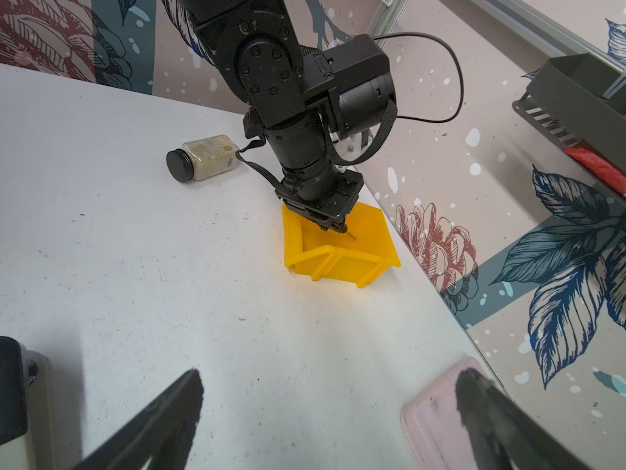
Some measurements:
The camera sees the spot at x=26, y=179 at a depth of thirty-two centimetres.
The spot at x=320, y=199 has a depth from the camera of thirty-two centimetres.
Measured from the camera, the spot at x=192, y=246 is thirty-six centimetres away.
